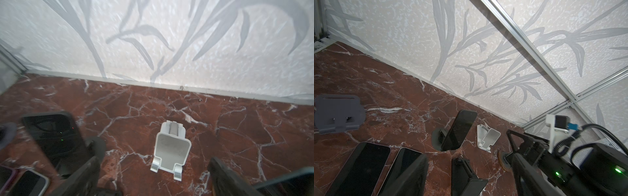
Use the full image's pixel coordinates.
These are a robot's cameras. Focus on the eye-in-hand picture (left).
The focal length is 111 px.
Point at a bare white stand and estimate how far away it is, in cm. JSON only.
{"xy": [171, 151], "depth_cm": 22.3}
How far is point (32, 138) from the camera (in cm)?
17.4
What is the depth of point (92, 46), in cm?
36.7
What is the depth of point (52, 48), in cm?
40.2
